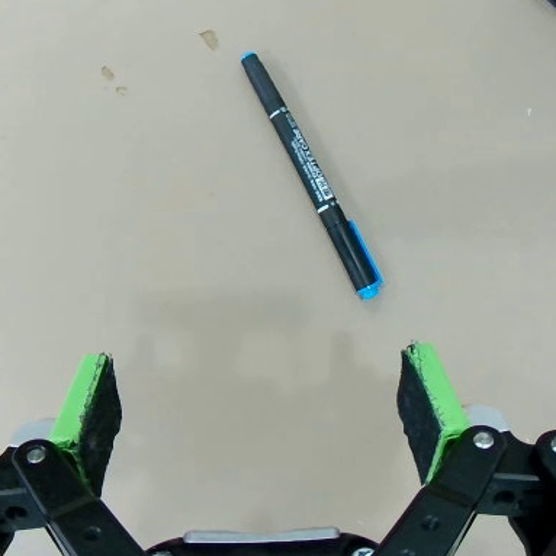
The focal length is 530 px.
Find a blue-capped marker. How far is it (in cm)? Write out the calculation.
Pixel: (343, 230)
Edge pixels: (251, 52), (375, 295)
Size in the image = sqrt((375 - 251)^2 + (295 - 52)^2) = 273 px
Actual size: about 13.1 cm
Depth = focal length * actual size / size in the image = 530 * 13.1 / 273 = 25.4 cm
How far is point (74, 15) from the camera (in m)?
0.279
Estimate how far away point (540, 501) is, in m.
0.085
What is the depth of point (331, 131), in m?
0.251
